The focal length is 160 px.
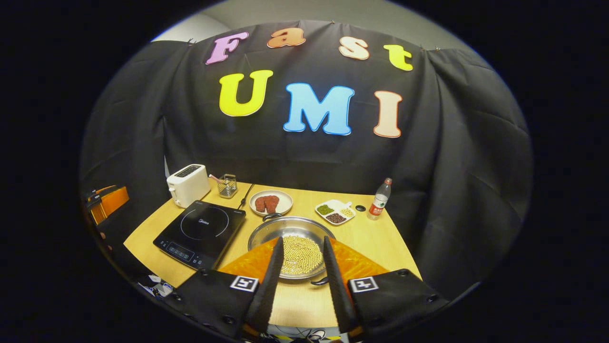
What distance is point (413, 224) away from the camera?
758mm

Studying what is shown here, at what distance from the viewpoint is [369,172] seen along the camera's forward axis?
2.761 feet

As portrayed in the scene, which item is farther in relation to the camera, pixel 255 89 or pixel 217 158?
pixel 217 158

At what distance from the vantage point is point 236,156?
85.6 cm

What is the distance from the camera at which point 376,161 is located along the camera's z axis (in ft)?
2.680

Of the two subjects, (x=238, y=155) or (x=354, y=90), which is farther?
(x=238, y=155)

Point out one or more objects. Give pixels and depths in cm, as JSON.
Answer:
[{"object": "induction cooktop", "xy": [199, 232], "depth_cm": 39.4}, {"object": "bean-filled pot", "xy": [290, 233], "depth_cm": 50.8}]

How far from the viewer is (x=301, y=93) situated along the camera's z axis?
0.706m

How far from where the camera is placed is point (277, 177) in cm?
89.1

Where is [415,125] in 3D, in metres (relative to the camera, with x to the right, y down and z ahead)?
(0.647, -0.333, 0.690)

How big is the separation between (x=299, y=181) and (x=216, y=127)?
65.2cm

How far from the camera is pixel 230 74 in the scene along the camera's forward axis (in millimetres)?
672

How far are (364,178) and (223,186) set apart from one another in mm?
792

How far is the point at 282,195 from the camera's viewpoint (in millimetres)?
777

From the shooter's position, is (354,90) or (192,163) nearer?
(354,90)

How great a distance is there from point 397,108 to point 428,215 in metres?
0.702

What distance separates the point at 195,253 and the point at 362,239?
0.586 metres

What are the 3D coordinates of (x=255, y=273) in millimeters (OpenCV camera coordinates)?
(-33, 72, 76)
